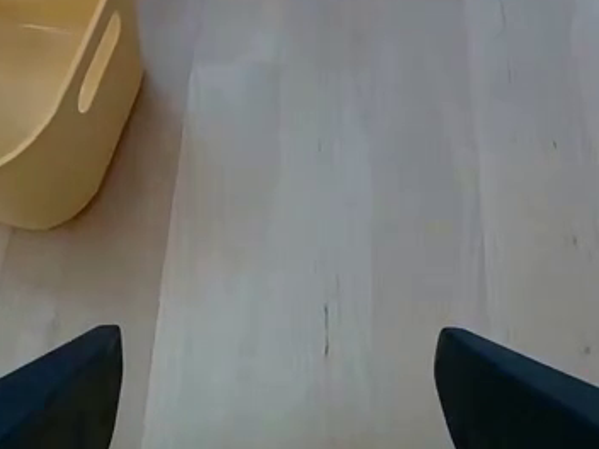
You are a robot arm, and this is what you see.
Who is nearer to the camera, point (594, 327) or point (312, 4)? -> Point (594, 327).
Please report the distance between the lens and point (584, 39). -> ~29.9 centimetres.
At what distance from the camera does point (344, 109) appear? -> ~28.2 centimetres.
Please tell me whether point (521, 65) or point (33, 422) is farther from the camera. -> Point (521, 65).
what depth is point (545, 412) at -> ~7.8 centimetres.
So how far is point (545, 412) from point (312, 4)? -> ~27.5 centimetres.
